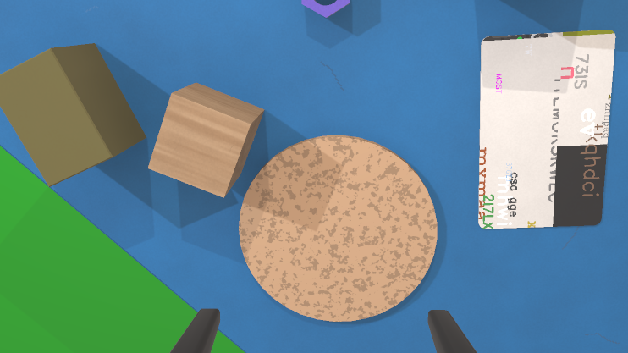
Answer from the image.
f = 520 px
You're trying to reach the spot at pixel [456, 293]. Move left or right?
Right.

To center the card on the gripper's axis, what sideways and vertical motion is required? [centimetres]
Right 9.5 centimeters / up 4.7 centimeters.

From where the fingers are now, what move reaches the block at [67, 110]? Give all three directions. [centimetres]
Left 9.9 centimeters / up 5.9 centimeters / forward 4.7 centimeters.

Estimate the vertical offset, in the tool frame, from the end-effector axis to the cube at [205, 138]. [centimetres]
Up 4.8 centimeters.

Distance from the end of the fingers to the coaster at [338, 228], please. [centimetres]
~7.3 centimeters.

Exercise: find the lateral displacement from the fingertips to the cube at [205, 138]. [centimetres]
Left 4.6 centimeters.

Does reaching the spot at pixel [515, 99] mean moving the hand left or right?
Right.

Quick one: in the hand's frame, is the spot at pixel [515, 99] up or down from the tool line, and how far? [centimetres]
Up 6.0 centimeters.

